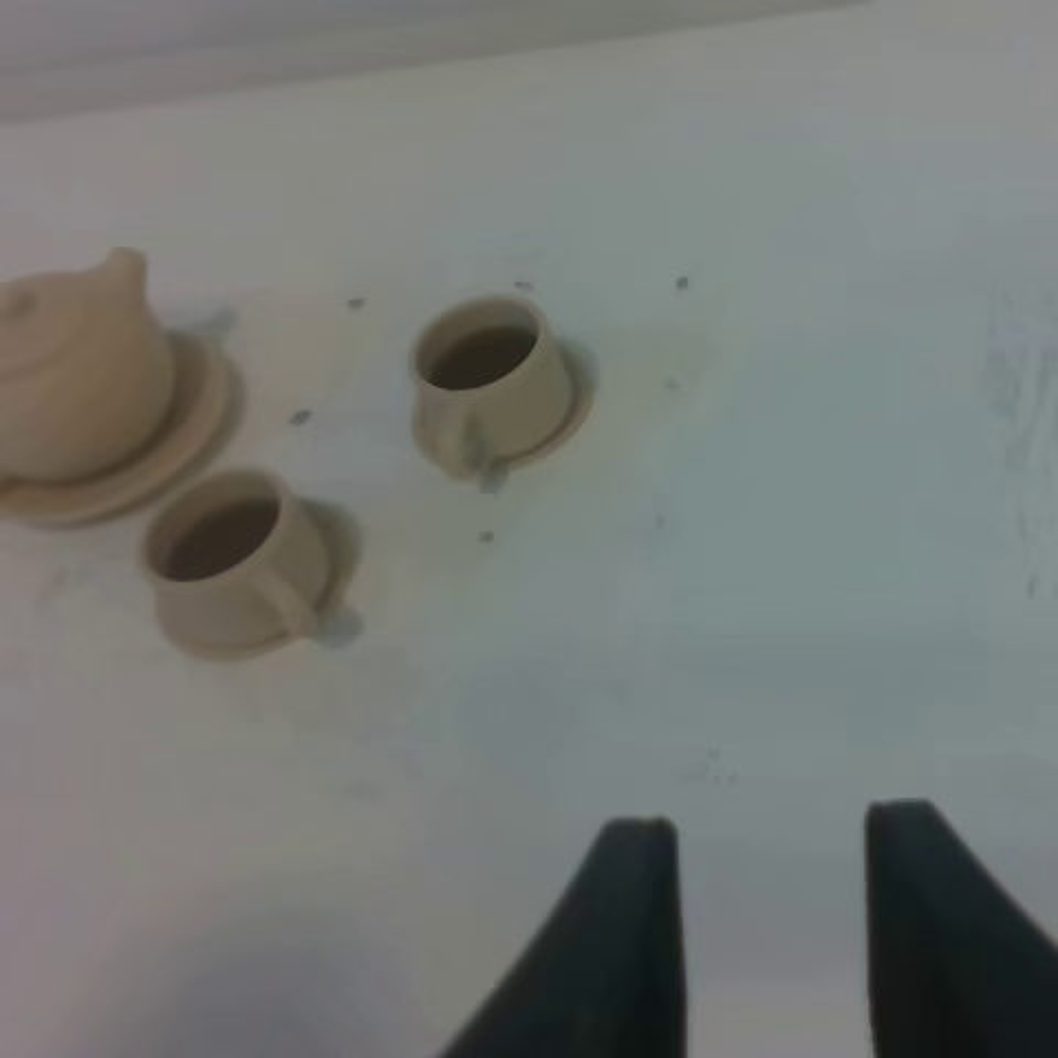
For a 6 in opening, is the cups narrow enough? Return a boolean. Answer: True
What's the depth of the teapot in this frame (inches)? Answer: Roughly 20.6 in.
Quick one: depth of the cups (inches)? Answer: Roughly 19.2 in.
